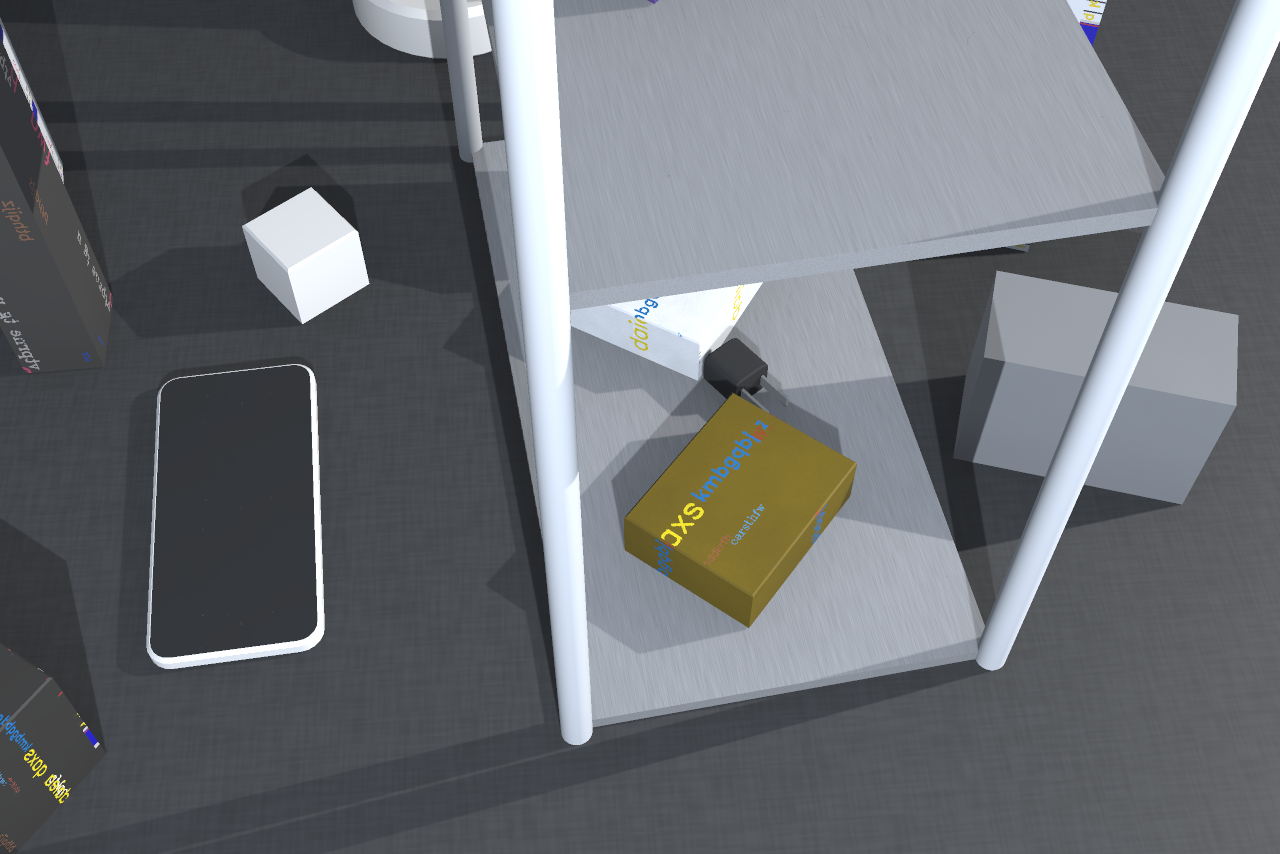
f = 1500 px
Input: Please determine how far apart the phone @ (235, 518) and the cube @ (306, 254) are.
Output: Best guess: 136 millimeters.
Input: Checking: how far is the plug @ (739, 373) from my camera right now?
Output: 704 millimeters or so.
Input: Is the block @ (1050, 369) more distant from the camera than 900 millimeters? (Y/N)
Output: N
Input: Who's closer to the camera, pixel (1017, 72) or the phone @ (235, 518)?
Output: Pixel (1017, 72) is closer to the camera.
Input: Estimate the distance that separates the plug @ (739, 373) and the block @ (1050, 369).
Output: Close to 143 millimeters.
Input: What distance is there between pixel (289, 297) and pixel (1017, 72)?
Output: About 411 millimeters apart.
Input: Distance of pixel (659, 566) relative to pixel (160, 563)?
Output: approx 221 millimeters
